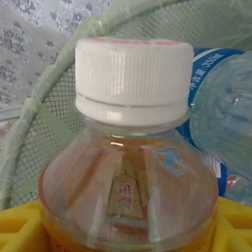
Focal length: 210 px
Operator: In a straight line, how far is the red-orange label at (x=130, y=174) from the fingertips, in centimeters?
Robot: About 3.8 cm.
